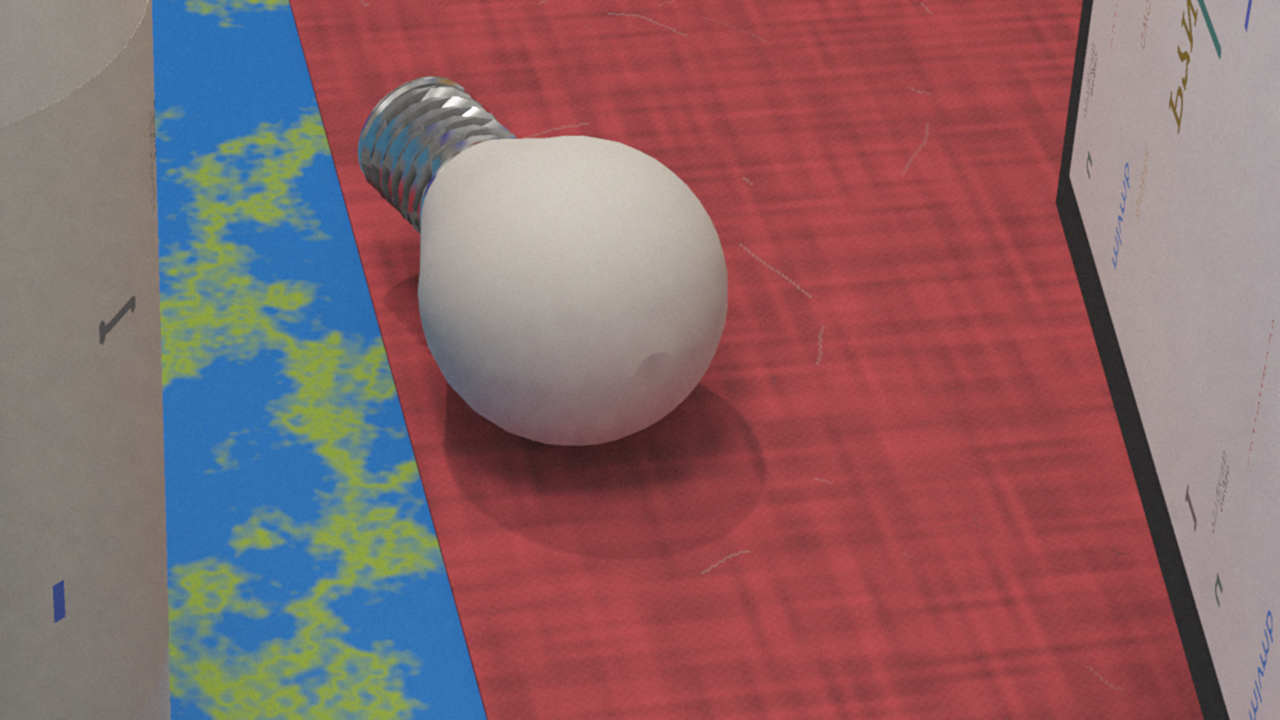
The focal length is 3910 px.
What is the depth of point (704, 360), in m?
0.690
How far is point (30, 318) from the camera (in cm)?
52.2
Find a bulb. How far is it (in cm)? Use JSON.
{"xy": [549, 266], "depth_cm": 67.2}
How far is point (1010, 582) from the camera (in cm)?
68.2
